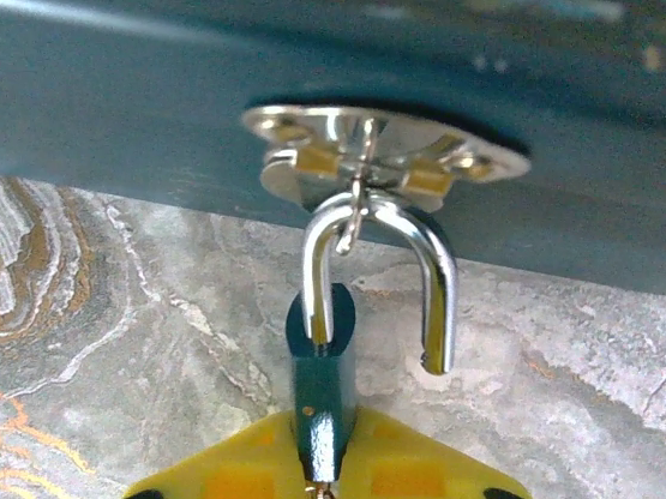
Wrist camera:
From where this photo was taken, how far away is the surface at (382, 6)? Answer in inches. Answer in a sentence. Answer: Along the camera's viewing axis, the surface at (382, 6) is 1.4 inches out.
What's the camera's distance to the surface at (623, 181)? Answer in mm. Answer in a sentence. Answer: Measured from the camera, the surface at (623, 181) is 50 millimeters away.
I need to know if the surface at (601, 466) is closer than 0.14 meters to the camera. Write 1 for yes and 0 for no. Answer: 1
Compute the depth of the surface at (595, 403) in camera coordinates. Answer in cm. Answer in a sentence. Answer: The surface at (595, 403) has a depth from the camera of 10.1 centimeters.
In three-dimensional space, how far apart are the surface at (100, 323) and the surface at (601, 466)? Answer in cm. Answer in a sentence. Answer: The estimated distance from the surface at (601, 466) to the surface at (100, 323) is 11.0 centimeters.
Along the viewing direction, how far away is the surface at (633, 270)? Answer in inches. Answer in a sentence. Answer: From the viewpoint of this photo, the surface at (633, 270) is 3.3 inches away.
